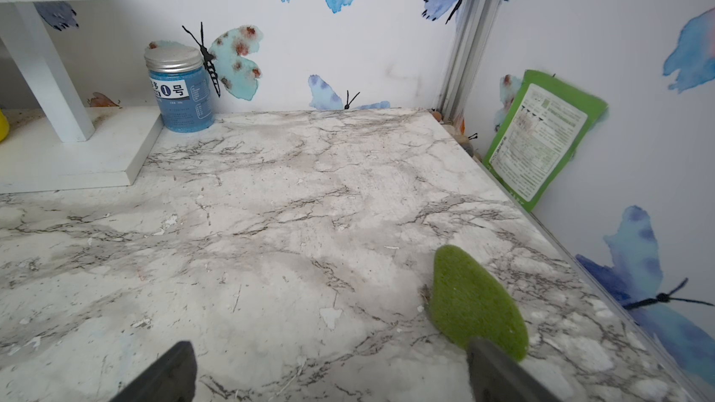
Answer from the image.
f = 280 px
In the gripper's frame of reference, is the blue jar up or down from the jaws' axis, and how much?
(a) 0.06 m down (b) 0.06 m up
(b)
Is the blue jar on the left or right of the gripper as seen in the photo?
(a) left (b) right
(a)
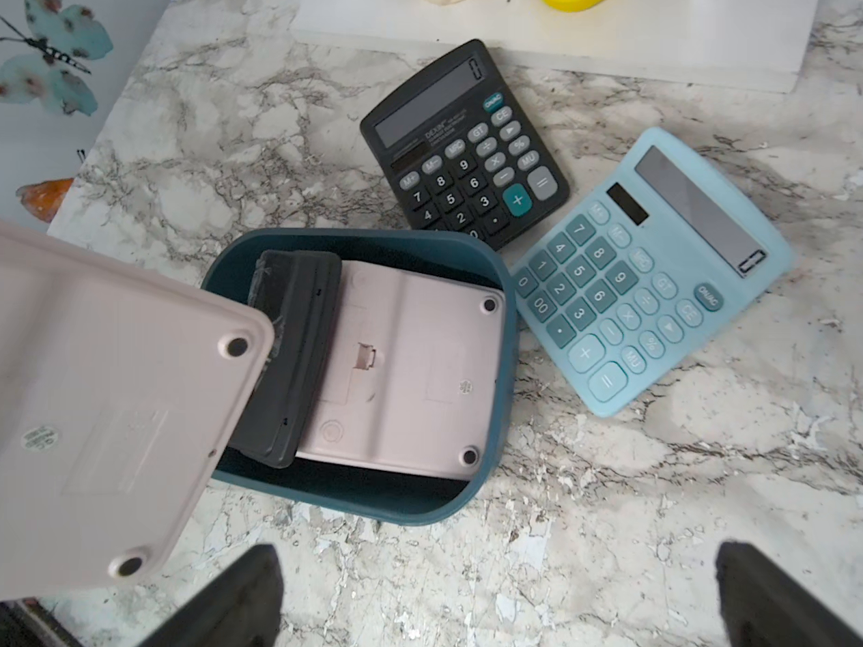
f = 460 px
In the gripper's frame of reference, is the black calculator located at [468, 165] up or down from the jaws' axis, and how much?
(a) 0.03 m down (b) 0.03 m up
(b)
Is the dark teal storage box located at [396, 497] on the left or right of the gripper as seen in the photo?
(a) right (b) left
(b)
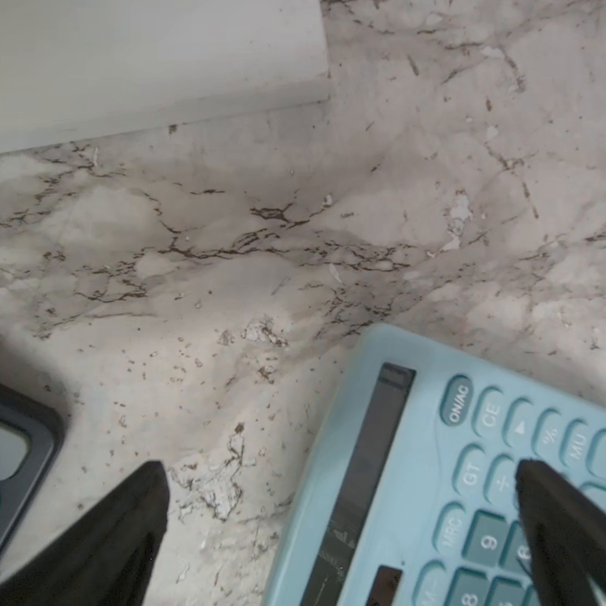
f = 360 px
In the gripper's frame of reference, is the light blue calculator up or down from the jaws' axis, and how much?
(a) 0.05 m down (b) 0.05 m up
(a)
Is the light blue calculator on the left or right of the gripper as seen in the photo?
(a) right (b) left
(a)
